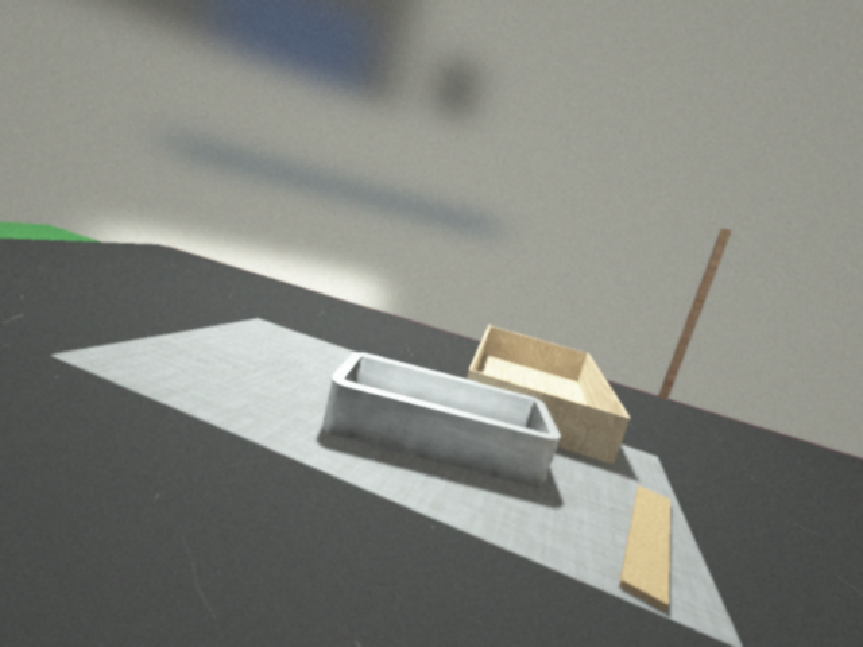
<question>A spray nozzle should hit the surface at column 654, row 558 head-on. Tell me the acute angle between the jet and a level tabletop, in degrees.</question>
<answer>90°</answer>
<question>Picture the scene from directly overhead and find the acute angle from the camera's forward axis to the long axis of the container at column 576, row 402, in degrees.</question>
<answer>9°</answer>
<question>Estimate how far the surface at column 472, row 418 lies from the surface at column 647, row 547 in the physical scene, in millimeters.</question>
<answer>123 millimetres</answer>
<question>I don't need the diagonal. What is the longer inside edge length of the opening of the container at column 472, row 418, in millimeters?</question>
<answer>145 millimetres</answer>
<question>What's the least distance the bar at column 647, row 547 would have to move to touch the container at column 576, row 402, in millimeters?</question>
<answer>37 millimetres</answer>
